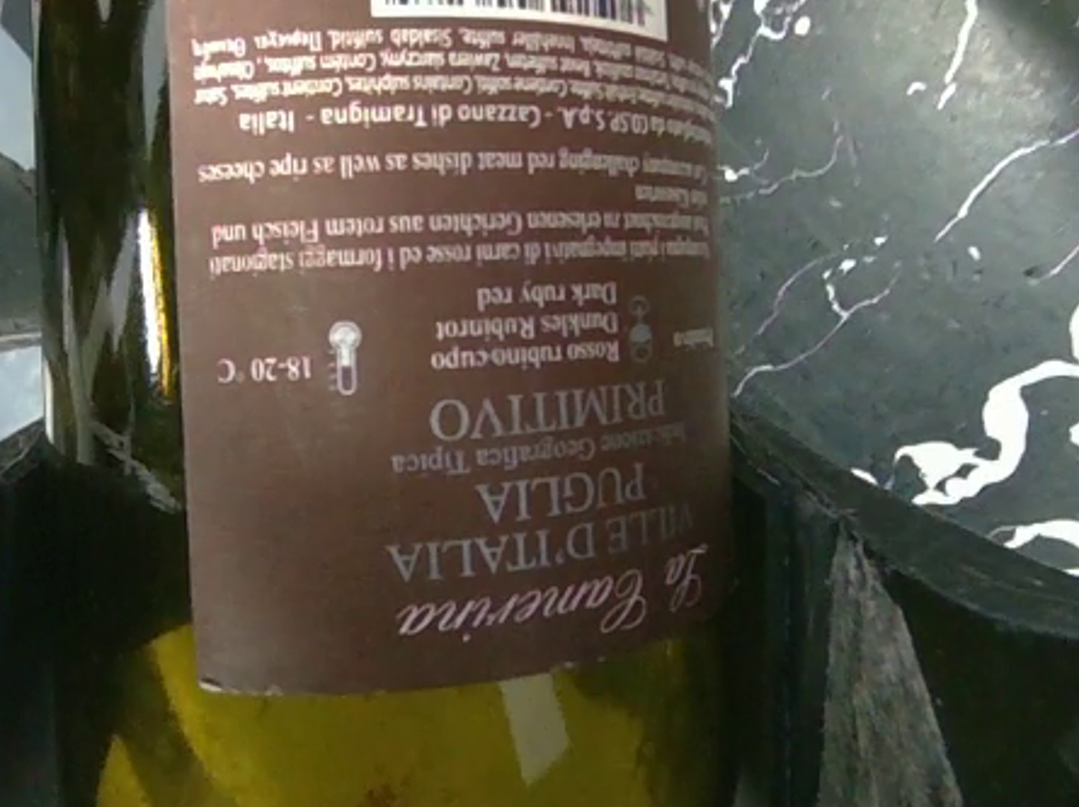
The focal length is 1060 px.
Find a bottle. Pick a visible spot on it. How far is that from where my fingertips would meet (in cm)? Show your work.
Where the fingertips would meet: pixel (414, 411), depth: about 14.9 cm
Bottle: pixel (372, 76), depth: about 8.7 cm
Ahead = object depth - fingertip depth = 8.7 - 14.9 = -6.2 cm
Right of the fingertips: about 0.0 cm
Down from the fingertips: about -3.5 cm
Straight-line distance = sqrt(ahead^2 + right^2 + down^2) = sqrt((-6.2)^2 + 0.0^2 + (-3.5)^2) = 7.1 cm
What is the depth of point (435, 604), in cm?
8.6
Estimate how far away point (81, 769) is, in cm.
9.8
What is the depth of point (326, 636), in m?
0.086
